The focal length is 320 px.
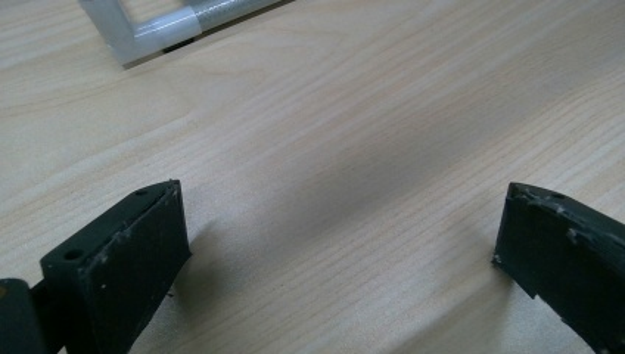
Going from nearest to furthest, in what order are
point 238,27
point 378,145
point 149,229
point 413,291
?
point 149,229 < point 413,291 < point 378,145 < point 238,27

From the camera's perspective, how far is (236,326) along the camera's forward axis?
0.09m

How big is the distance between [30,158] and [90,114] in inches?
0.99

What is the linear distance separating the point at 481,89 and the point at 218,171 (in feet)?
0.35

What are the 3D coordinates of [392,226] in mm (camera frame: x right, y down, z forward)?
(26, 16, 103)

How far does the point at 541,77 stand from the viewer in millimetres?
130

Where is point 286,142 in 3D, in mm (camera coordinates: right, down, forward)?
(-9, -12, 117)

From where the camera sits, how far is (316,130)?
0.390ft

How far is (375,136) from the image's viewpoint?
4.63 inches

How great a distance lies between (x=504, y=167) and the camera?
0.11 meters

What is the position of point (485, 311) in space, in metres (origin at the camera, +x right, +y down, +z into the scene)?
(0.051, 0.039, 0.092)

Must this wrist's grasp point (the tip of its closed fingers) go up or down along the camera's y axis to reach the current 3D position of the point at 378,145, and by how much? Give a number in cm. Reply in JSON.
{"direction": "up", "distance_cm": 1.8}

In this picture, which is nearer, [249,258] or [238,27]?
[249,258]

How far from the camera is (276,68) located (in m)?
0.13

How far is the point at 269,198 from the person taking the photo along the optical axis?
10.7 centimetres

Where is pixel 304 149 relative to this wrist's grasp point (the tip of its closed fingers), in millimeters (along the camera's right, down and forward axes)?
(-13, -16, 3)

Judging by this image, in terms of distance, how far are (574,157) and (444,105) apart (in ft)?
0.16

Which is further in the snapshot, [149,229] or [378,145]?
[378,145]

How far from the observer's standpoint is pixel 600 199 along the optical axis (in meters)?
0.11

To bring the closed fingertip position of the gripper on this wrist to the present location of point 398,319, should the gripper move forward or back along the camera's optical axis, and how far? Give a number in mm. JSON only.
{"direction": "back", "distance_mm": 22}

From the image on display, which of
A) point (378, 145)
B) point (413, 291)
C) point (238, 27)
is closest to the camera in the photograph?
point (413, 291)

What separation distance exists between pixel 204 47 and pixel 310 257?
10.0cm

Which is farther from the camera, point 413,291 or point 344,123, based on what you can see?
point 344,123

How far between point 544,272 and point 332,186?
0.06 meters

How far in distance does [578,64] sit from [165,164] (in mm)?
171

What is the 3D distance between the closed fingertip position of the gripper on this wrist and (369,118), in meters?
0.03

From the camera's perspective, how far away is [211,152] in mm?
115
